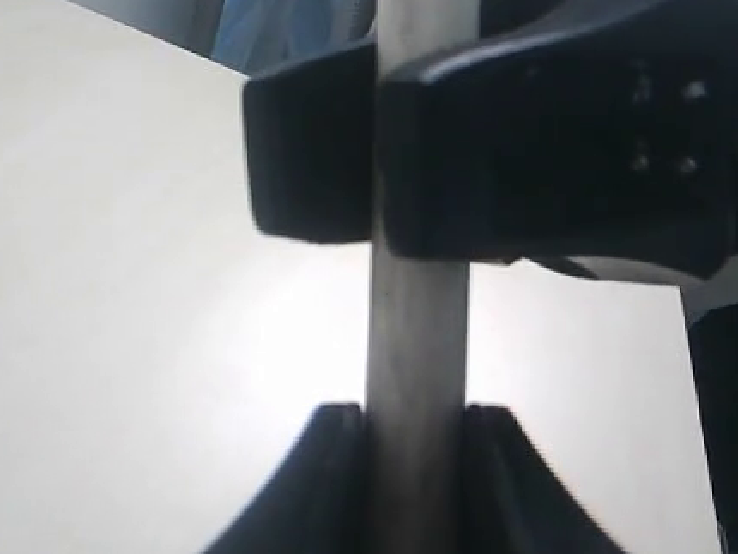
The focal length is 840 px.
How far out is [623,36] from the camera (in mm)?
113

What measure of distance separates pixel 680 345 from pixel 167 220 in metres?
0.412

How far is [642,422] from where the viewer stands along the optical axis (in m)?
0.585

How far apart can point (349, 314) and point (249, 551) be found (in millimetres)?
489

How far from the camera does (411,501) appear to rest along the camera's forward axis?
0.105 metres

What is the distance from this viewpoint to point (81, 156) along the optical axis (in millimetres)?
608

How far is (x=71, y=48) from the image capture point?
721 mm

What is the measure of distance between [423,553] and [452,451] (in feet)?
0.041

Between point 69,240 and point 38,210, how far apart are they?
0.033m

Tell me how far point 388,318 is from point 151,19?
1.061 meters

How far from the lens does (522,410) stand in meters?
0.554

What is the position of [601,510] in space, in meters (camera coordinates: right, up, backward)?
(0.139, -0.139, -0.507)

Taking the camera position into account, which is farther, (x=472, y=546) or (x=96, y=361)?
(x=96, y=361)

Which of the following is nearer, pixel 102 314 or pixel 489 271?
pixel 102 314

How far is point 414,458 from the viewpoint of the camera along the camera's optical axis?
0.105 metres

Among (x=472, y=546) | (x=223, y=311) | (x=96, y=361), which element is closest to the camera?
(x=472, y=546)

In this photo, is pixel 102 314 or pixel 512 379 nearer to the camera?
pixel 102 314

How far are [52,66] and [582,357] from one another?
1.559 feet

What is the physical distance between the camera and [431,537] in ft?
0.346

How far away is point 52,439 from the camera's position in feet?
1.394

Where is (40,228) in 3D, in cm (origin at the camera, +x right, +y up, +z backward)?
(-20.3, 3.0, -53.7)

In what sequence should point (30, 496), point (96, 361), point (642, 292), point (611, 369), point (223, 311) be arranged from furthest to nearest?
point (642, 292) → point (611, 369) → point (223, 311) → point (96, 361) → point (30, 496)

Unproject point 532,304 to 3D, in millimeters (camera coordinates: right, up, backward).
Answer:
(128, -21, -654)
